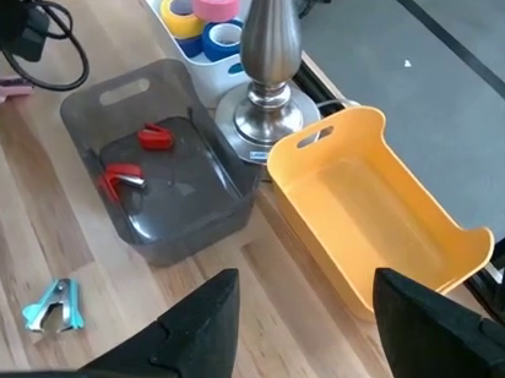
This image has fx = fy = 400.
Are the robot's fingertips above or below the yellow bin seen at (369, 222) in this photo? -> below
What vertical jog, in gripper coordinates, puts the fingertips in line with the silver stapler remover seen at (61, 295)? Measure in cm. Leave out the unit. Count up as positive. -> -14.9
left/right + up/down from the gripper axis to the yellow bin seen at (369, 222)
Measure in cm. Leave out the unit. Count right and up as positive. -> [+9.4, -10.6]
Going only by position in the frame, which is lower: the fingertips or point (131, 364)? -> point (131, 364)
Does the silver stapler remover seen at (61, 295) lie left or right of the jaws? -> left
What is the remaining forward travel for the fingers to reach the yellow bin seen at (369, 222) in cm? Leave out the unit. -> 31.6
